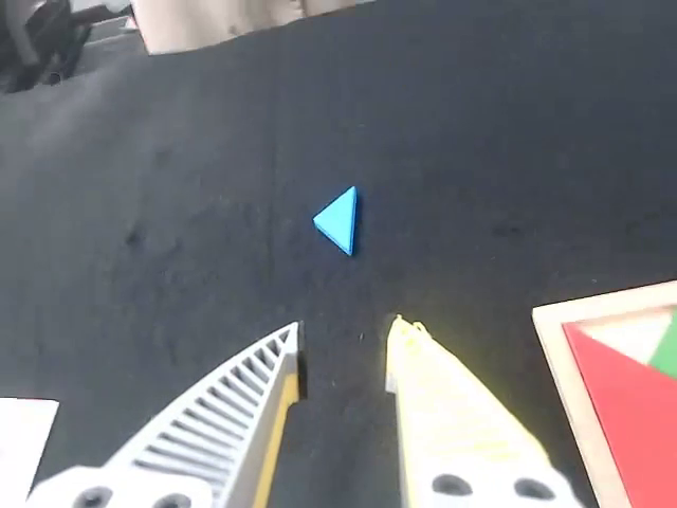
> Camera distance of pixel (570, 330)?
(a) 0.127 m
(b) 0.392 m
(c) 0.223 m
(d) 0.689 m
c
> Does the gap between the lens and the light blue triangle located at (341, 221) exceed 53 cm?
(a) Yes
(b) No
b
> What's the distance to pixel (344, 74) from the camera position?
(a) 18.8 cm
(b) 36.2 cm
b
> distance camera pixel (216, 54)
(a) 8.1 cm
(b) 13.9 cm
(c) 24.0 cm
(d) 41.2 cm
d
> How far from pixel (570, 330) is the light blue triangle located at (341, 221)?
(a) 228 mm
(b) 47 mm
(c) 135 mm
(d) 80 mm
c
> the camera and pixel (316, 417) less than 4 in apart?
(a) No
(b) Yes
a
